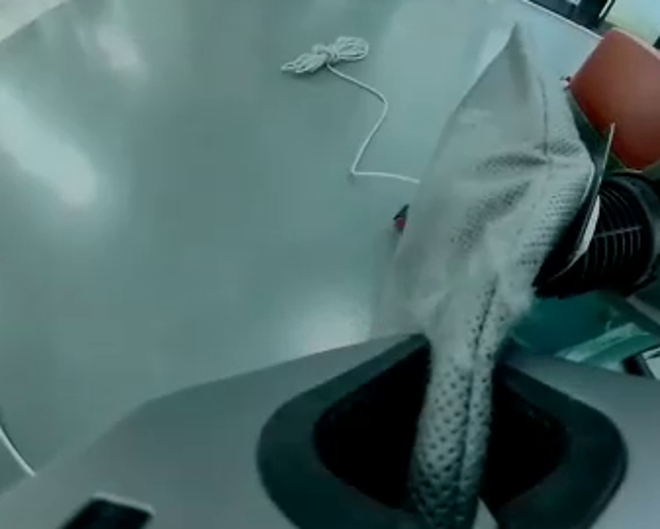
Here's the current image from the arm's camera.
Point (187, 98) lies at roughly 26.5 inches from the camera.
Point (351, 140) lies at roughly 24.9 inches from the camera.
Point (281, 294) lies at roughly 19.4 inches from the camera.
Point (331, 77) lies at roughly 28.8 inches from the camera.
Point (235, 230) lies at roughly 21.2 inches from the camera.
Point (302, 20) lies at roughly 34.9 inches from the camera.
